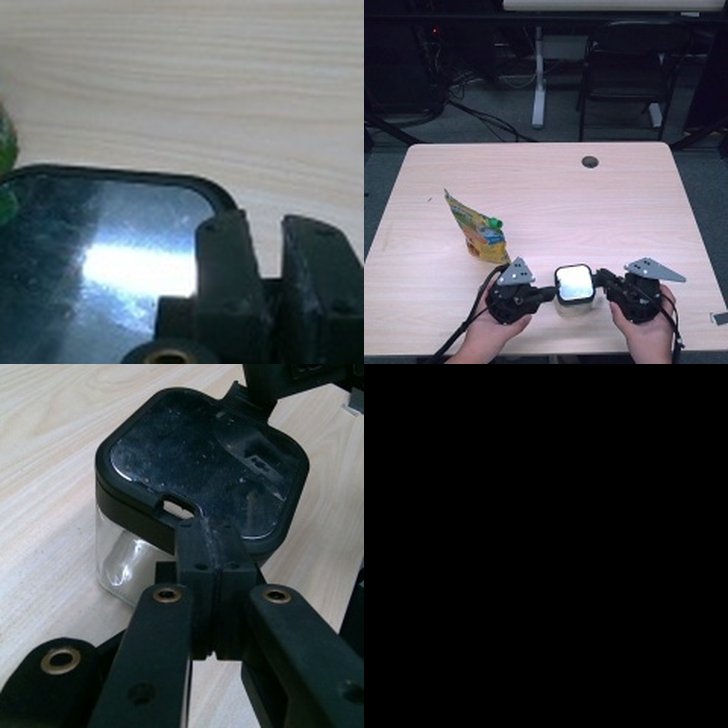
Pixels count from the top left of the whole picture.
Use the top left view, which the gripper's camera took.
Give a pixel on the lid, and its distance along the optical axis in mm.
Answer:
(38, 299), 113 mm

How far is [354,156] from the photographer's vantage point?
0.250 m

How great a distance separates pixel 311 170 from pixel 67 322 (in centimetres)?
16.5

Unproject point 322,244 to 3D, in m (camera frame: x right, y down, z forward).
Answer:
(0.021, 0.010, 0.093)

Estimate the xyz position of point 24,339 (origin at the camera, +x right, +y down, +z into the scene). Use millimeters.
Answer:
(-26, 27, 105)

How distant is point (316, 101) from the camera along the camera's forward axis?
0.278 metres

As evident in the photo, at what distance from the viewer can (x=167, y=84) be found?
317 millimetres

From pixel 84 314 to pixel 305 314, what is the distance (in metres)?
0.044

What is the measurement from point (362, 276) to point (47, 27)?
341mm

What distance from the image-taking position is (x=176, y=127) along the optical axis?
11.54 inches

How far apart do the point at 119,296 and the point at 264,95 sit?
19.7 cm

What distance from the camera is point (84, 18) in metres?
0.385

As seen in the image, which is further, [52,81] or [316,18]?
[52,81]

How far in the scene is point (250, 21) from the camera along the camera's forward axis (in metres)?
0.334

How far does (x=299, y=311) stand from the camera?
8.2 centimetres

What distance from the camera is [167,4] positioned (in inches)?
14.53

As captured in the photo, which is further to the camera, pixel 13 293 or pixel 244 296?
pixel 13 293
